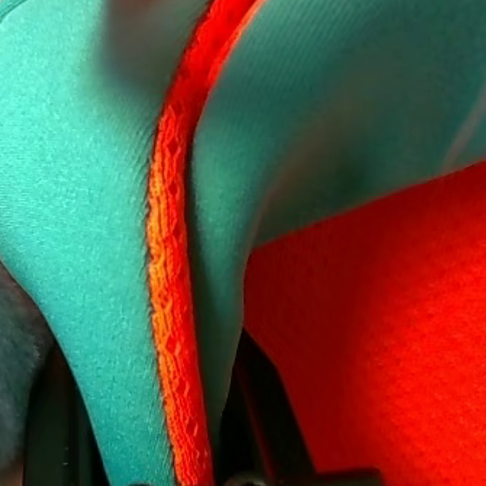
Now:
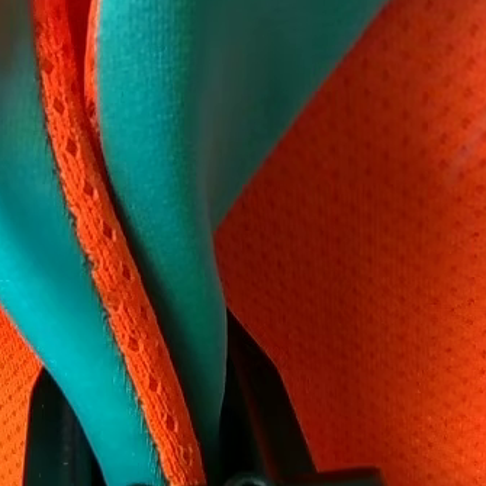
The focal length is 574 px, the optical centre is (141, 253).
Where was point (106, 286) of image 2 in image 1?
moved
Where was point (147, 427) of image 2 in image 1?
moved
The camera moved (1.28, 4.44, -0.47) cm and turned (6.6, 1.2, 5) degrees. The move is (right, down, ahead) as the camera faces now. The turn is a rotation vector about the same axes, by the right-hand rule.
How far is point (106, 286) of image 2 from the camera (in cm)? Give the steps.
Same point in image 1: it moved, so can't triangulate
Estimated depth ≈ 7.2 cm
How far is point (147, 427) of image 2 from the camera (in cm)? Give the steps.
Same point in image 1: it moved, so can't triangulate
Estimated depth ≈ 7.8 cm
